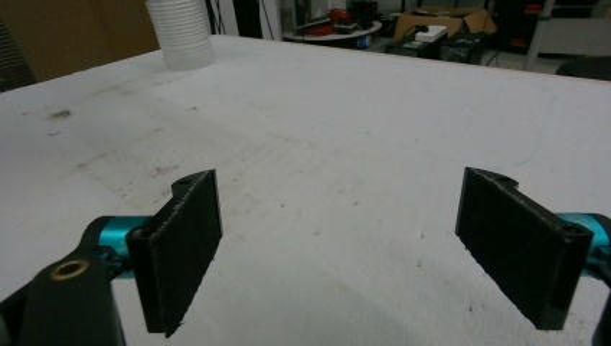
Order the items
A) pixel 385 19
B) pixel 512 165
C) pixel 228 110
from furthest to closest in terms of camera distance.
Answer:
pixel 385 19 → pixel 228 110 → pixel 512 165

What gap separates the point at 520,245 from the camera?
0.075m

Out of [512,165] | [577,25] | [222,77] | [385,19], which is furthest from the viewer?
[385,19]

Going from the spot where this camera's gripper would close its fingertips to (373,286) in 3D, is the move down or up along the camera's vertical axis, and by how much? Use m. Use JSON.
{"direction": "down", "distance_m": 0.046}

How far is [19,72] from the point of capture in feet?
3.839

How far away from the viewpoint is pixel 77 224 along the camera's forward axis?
0.195 m

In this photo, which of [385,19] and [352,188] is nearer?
[352,188]

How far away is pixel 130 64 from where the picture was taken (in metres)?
0.501

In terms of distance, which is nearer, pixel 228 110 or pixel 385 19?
pixel 228 110

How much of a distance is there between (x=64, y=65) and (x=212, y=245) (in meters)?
1.574

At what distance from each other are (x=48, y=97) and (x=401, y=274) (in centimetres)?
47.8

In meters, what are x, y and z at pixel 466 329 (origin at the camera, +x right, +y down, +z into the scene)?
(0.064, 0.063, 0.124)

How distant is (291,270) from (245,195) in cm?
6.9

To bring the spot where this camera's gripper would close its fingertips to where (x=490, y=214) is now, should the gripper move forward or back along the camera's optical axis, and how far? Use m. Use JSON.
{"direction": "back", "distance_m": 0.027}

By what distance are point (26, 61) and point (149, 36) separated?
1.647 feet

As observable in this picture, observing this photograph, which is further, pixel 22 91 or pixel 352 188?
pixel 22 91

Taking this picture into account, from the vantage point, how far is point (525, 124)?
0.811 feet

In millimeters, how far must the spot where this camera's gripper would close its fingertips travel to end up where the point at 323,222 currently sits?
70

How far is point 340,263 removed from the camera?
155 mm

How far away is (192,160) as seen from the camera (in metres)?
0.244

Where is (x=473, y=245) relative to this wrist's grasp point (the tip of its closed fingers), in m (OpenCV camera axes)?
(0.042, 0.016, -0.018)

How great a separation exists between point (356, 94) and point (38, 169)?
0.291m

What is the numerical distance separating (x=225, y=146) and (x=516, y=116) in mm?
243

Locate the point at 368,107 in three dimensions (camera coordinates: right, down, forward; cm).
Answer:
(6.0, -6.2, 29.7)

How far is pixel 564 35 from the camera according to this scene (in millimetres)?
1524

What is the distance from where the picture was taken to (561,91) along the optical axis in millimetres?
291

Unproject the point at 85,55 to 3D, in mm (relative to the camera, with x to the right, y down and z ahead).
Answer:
(-927, -494, 1311)
